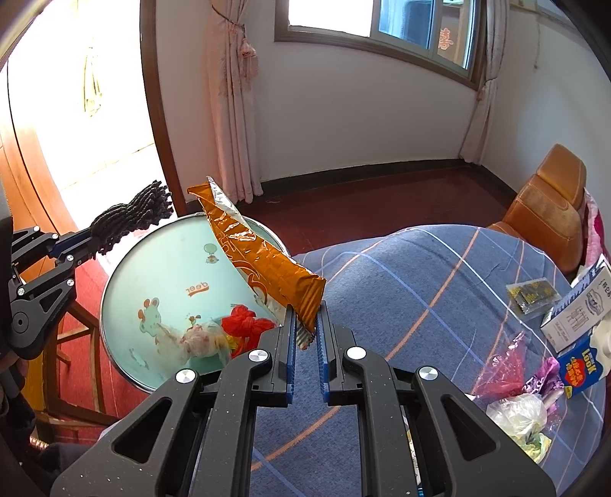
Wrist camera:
Measure the straight-line distance from point (305, 303) to point (265, 409). Answer in inches. A rough figure will do.
Approx. 3 in

Any round pale-green cartoon-printed bin in view? Return a boolean.
True

Does point (284, 294) appear deeper in the image than point (383, 374)? Return a boolean.
True

